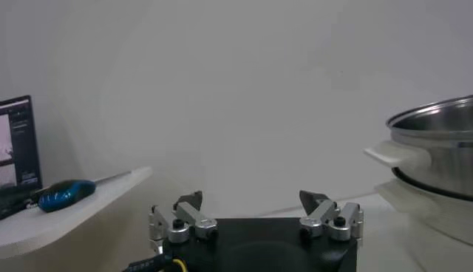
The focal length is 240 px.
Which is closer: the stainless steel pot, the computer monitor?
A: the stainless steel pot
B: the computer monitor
A

